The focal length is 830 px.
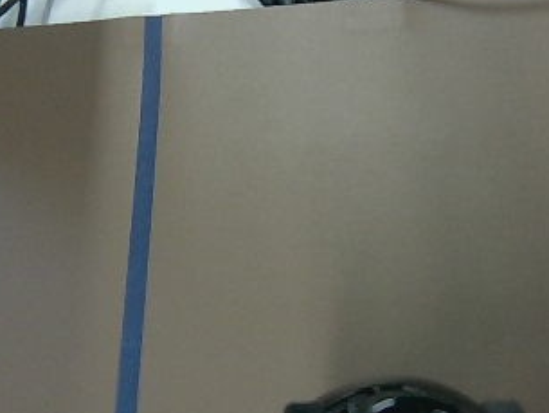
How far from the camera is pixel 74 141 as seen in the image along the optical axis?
440mm

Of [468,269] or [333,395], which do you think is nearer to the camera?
[333,395]

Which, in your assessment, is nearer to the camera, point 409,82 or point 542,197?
point 542,197

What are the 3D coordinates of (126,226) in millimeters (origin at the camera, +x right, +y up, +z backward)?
(-72, -9, -418)

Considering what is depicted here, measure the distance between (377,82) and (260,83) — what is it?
6.2 centimetres

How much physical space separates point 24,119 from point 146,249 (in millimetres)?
105

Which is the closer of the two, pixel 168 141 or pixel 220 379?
pixel 220 379

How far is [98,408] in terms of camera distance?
38.6 centimetres

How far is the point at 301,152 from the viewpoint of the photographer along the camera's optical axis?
41.9 centimetres

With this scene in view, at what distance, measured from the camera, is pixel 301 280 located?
394mm

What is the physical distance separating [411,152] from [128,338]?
0.161 meters

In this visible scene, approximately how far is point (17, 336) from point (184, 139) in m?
0.123

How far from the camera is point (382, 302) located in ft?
1.261

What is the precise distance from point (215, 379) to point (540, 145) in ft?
0.628

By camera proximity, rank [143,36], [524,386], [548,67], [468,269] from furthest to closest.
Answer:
[143,36], [548,67], [468,269], [524,386]

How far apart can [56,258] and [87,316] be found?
0.035 m

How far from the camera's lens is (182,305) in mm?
398

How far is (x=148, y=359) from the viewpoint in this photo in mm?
391

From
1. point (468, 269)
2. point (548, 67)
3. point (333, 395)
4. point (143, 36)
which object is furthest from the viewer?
point (143, 36)

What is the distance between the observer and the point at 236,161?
0.423m

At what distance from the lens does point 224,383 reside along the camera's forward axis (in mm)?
382

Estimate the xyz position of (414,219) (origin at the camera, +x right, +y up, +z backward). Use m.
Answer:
(0.067, -0.006, -0.397)

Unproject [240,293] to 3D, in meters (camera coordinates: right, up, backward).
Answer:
(-0.016, -0.040, -0.396)
